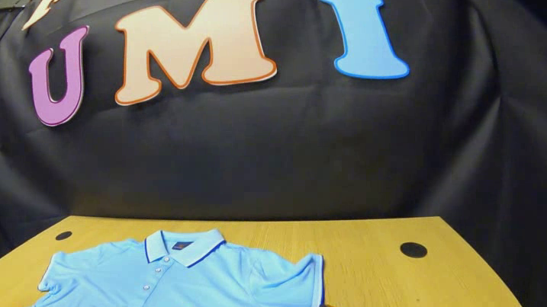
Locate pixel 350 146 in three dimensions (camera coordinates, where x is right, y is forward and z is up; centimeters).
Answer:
(15.8, 48.9, 2.1)

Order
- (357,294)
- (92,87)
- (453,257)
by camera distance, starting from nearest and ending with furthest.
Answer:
(357,294)
(453,257)
(92,87)

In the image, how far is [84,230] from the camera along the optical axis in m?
0.49

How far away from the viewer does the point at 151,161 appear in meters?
0.52

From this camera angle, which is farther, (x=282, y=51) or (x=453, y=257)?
(x=282, y=51)

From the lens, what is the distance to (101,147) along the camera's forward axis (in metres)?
0.50

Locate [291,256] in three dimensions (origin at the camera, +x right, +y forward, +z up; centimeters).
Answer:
(3.2, 38.3, -19.7)

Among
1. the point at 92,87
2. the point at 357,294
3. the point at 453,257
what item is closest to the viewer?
the point at 357,294

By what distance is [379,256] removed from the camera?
357mm

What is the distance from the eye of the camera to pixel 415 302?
0.23 meters

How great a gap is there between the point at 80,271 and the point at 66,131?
1.374ft

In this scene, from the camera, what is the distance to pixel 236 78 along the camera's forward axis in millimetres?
477

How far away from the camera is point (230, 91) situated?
482mm

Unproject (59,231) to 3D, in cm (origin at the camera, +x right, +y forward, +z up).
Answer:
(-63.8, 48.2, -21.9)

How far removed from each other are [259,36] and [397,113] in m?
0.34

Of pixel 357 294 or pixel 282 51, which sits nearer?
pixel 357 294

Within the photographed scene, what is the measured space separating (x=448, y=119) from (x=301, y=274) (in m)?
0.51

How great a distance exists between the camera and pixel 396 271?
308 mm

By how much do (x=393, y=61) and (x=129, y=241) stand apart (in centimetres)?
72.8

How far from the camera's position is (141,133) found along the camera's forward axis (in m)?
0.50

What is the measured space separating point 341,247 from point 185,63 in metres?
0.52

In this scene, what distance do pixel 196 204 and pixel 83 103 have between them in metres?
0.43
